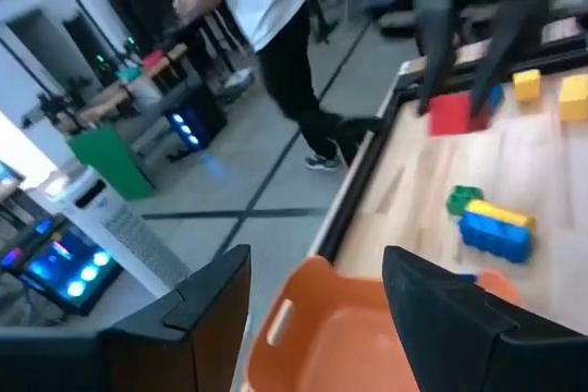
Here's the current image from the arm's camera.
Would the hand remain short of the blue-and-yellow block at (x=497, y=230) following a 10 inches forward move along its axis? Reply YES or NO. NO
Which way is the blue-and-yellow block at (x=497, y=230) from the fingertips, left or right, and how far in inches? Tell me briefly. About 7.7 inches right.
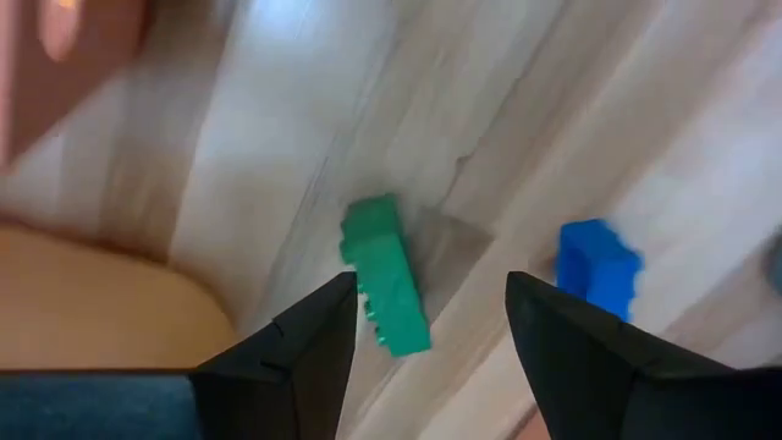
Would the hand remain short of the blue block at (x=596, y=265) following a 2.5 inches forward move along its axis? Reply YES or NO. NO
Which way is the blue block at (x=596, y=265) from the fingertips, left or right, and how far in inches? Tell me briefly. About 2.7 inches right.
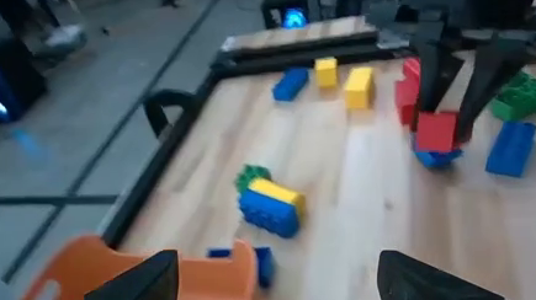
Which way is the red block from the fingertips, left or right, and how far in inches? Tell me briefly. About 5.8 inches right.
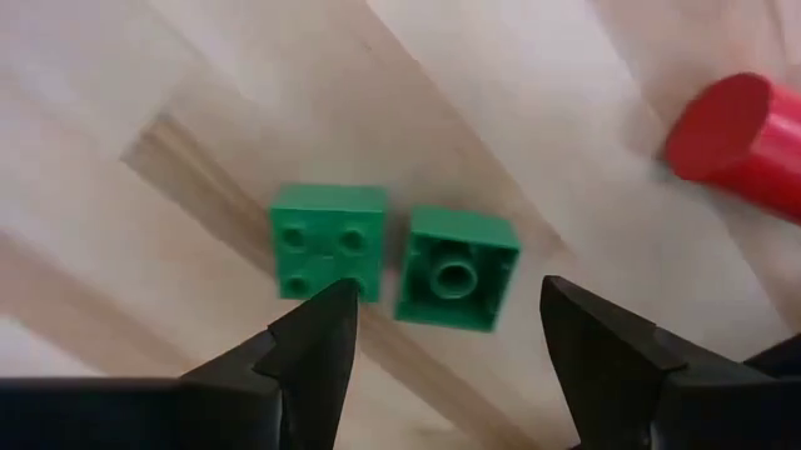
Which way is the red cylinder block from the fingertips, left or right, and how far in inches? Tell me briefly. About 2.8 inches right.
